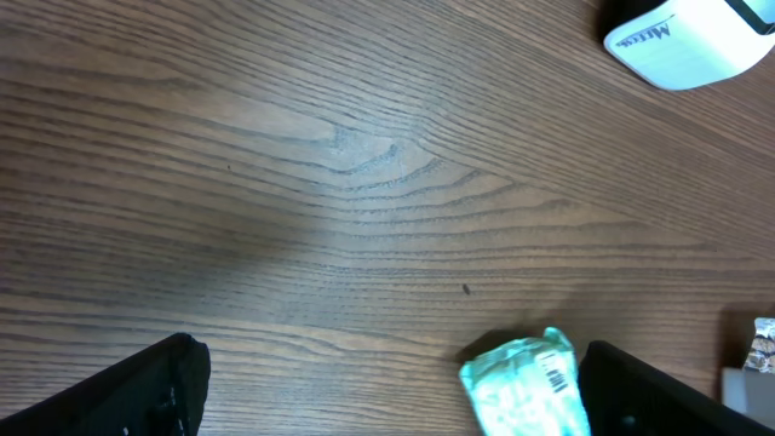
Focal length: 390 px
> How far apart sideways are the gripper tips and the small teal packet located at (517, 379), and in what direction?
Right: 8.7 centimetres
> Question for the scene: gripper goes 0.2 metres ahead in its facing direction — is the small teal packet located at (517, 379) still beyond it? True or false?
False
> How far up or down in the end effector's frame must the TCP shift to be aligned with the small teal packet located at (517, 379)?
Down: 14.0 centimetres
